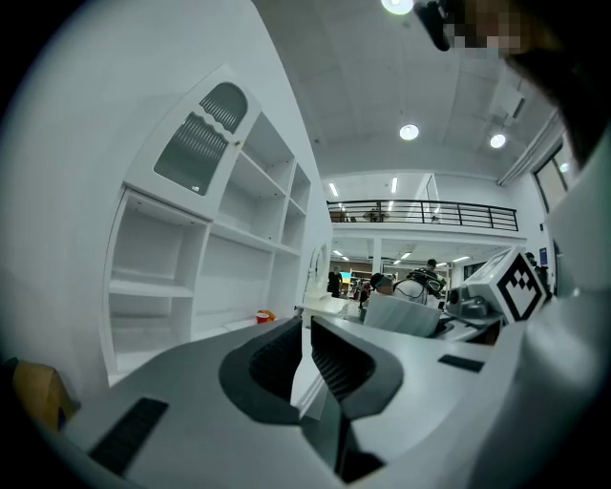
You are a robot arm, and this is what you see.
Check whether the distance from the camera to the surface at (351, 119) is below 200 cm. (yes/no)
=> no
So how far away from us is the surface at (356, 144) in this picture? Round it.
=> Approximately 415 cm.
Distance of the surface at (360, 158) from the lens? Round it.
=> Roughly 436 cm.
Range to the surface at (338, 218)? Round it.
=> The camera is 504 cm from the surface at (338, 218).
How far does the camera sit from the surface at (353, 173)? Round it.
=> Looks like 466 cm.
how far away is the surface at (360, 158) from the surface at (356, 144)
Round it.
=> My estimate is 47 cm.
